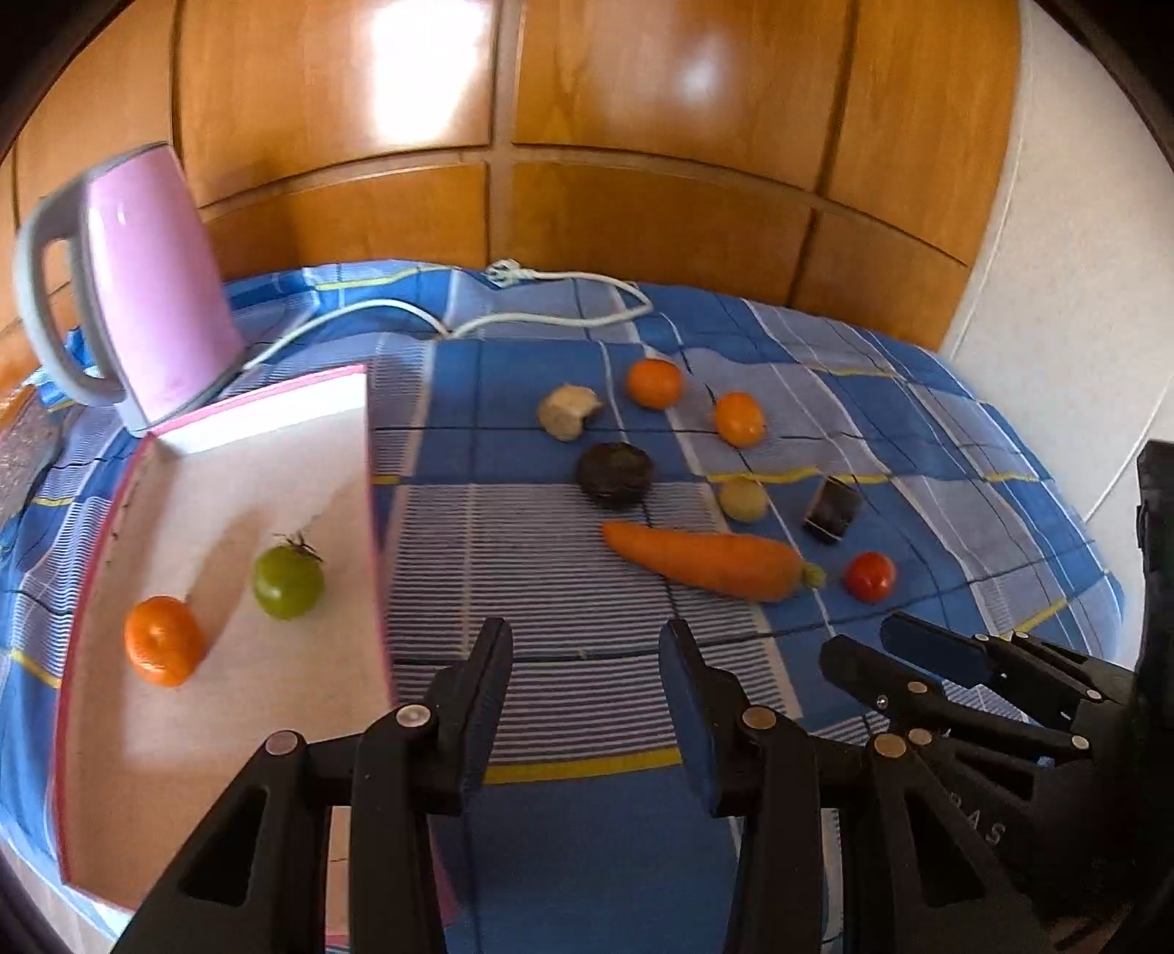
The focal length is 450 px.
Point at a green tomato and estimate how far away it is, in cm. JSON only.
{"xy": [287, 574], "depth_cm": 15.3}
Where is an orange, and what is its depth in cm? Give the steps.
Location: (654, 382)
Opposite edges: (627, 376), (682, 390)
Apparent size = √((682 − 627)² + (390 − 376)²) = 57 px
Physical size ≈ 3.9 cm
Distance from the camera = focal length × physical size ÷ apparent size = 450 × 3.9 ÷ 57 = 30.8 cm
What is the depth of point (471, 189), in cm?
37.5
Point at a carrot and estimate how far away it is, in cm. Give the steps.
Location: (735, 564)
Opposite edges: (695, 585), (705, 533)
Apparent size = √((705 − 695)² + (585 − 533)²) = 53 px
Physical size ≈ 2.4 cm
Distance from the camera = focal length × physical size ÷ apparent size = 450 × 2.4 ÷ 53 = 20.4 cm
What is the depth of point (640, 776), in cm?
14.6
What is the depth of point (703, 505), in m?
0.252
